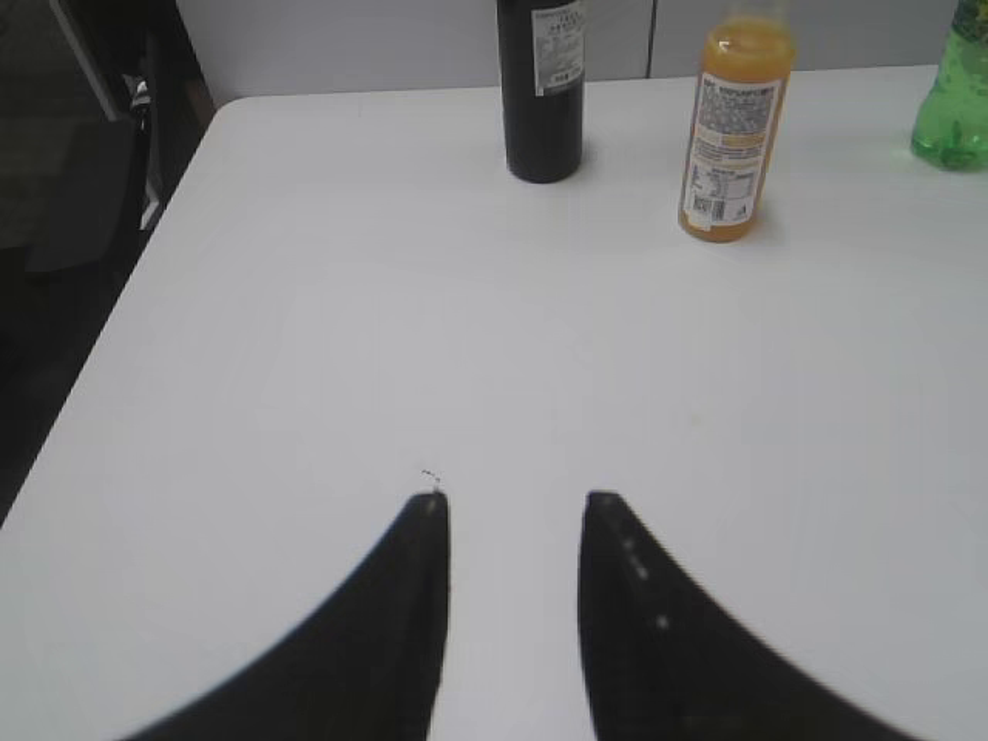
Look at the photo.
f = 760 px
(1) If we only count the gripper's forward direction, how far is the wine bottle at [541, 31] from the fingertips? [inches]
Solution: ~16.7 in.
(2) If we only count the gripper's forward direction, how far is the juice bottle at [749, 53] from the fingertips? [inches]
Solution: ~13.6 in.
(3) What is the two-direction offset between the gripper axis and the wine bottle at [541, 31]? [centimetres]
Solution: 2.2 cm right, 9.2 cm up.
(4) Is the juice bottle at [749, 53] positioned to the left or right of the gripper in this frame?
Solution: Right.
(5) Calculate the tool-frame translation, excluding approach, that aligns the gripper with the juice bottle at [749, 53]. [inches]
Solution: 5.2 in right, 3.1 in up.
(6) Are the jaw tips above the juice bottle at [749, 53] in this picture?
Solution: No.
